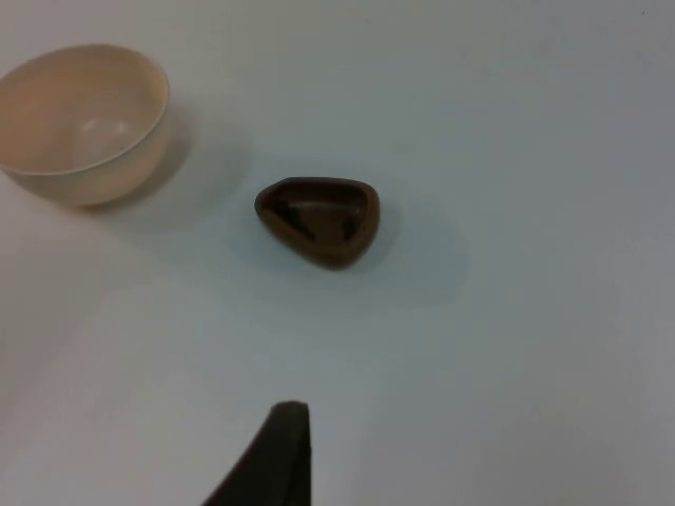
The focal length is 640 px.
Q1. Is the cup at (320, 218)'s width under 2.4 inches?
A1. no

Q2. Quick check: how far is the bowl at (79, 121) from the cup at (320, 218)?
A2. 9.0 inches

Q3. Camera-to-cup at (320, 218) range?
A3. 19.3 inches

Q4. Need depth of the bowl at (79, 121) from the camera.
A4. 21.6 inches

